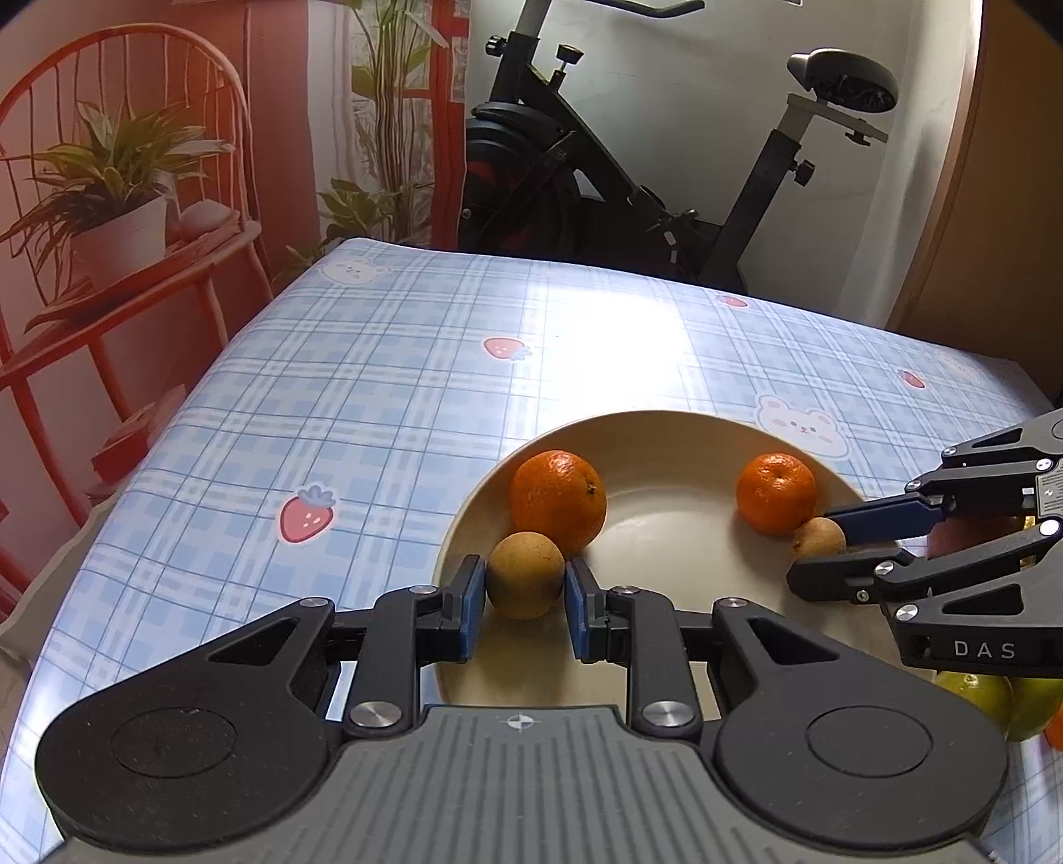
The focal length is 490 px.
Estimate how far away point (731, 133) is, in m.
0.905
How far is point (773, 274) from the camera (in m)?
1.052
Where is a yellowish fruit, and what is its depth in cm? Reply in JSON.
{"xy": [525, 565], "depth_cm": 13.2}
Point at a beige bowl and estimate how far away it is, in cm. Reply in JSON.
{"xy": [673, 535], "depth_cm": 19.5}
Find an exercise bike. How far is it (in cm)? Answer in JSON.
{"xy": [529, 142], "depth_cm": 87.7}
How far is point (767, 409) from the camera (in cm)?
27.8
